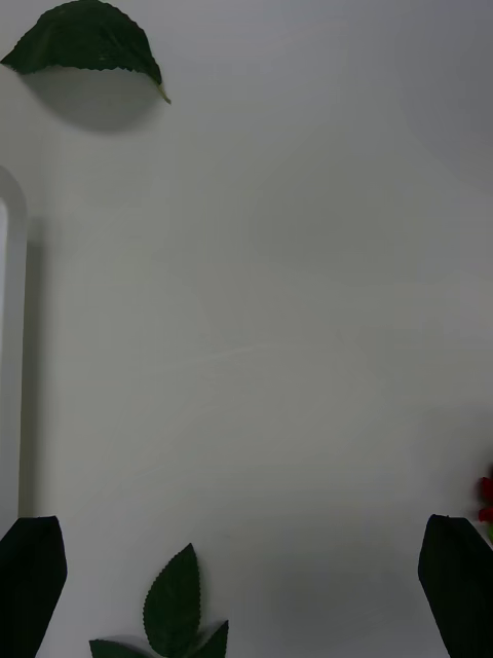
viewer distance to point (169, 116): 29 cm.
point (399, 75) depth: 30 cm.
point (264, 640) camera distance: 29 cm.
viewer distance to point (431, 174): 31 cm.
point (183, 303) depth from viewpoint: 29 cm.
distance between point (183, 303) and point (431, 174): 21 cm.
